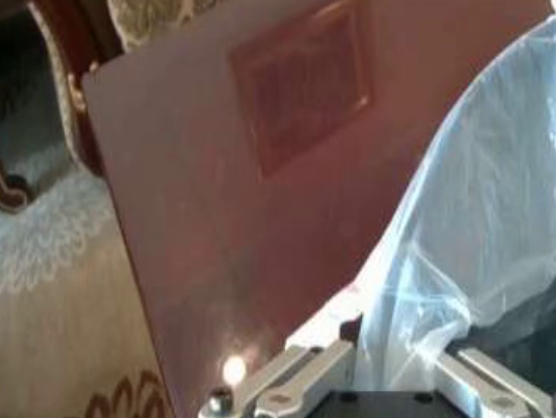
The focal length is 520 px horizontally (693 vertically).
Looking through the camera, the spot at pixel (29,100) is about 183.3 centimetres away.
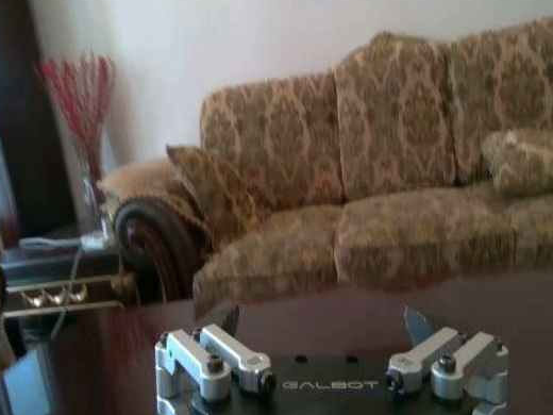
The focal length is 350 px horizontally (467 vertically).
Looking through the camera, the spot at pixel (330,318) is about 66.0 centimetres away.
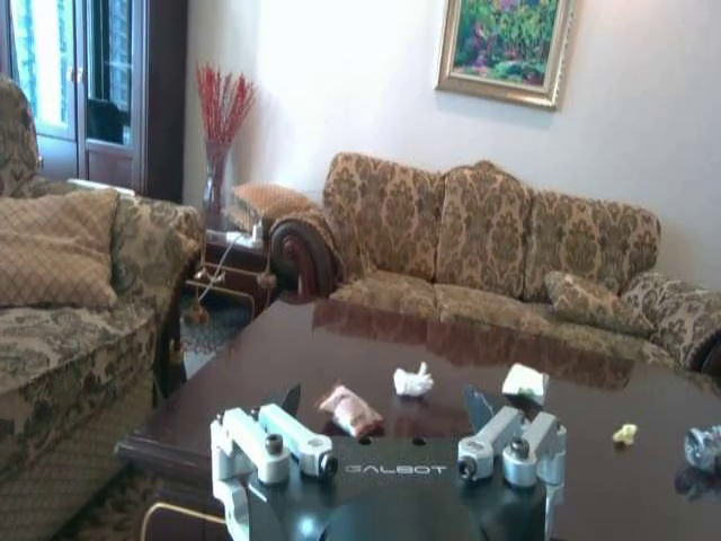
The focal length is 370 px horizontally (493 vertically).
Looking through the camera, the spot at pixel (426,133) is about 256.0 centimetres away.
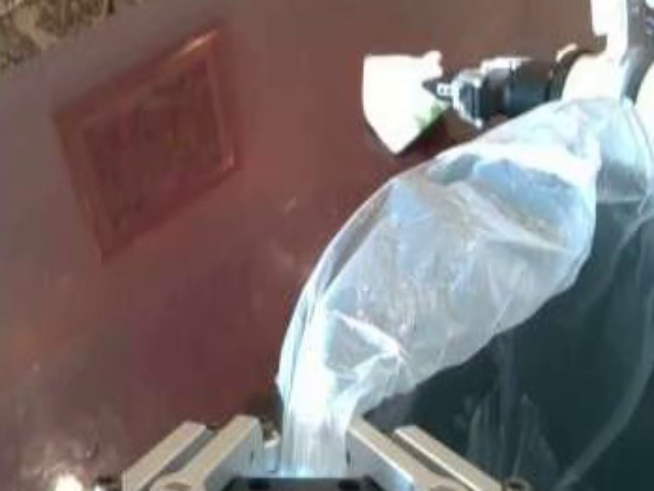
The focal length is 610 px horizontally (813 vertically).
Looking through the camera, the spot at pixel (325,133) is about 75.7 centimetres away.
